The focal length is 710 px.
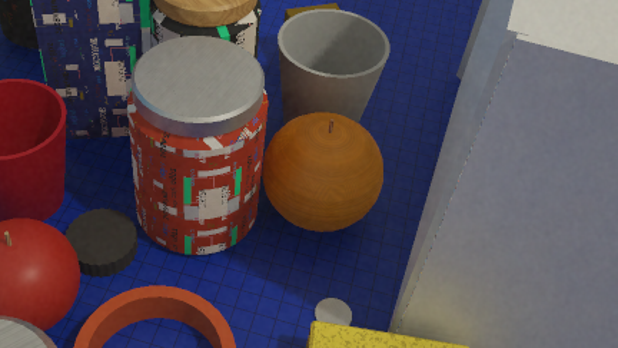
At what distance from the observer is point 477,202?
13.25 inches

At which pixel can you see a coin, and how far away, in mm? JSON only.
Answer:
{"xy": [334, 311], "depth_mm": 453}

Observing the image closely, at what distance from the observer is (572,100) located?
11.21 inches

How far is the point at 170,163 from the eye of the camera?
0.40 m

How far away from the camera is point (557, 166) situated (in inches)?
12.16

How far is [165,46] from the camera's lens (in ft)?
1.37
